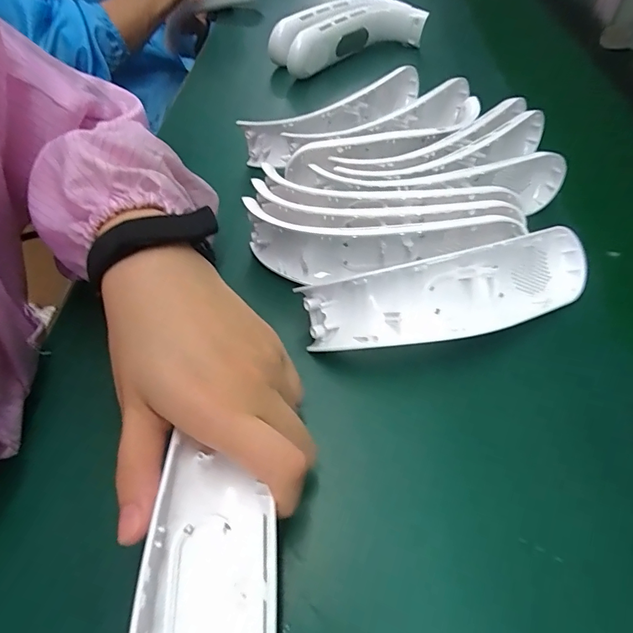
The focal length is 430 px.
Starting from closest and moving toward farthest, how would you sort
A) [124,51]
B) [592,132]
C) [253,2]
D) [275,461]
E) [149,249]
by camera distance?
[275,461], [149,249], [124,51], [253,2], [592,132]

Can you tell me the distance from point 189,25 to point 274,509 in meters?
0.850

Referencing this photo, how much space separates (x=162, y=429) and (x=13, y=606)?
161 mm

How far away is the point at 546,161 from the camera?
0.338 metres

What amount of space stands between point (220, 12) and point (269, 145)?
492 millimetres

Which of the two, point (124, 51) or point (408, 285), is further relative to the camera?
point (124, 51)

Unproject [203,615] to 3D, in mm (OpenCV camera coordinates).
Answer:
(-45, 120, 174)

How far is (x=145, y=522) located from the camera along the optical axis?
169 millimetres

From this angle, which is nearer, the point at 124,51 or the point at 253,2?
the point at 124,51

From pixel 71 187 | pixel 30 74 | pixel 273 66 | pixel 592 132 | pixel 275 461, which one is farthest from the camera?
pixel 592 132

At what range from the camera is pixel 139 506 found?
17.1 cm

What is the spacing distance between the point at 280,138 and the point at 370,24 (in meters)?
0.302

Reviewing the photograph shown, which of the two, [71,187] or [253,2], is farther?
[253,2]

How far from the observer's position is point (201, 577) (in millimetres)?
180

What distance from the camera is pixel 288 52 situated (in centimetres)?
52.3

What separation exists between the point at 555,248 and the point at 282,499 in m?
0.258

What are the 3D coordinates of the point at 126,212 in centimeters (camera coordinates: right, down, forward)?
(-10.0, -5.5, 22.8)

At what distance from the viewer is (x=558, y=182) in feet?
1.162

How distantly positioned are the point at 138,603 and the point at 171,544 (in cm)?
2.5

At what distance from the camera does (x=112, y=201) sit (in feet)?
0.758

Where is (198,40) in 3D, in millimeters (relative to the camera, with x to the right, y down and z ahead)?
(-211, -492, 773)

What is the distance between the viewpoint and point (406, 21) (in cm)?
56.6

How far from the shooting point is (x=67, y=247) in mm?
249
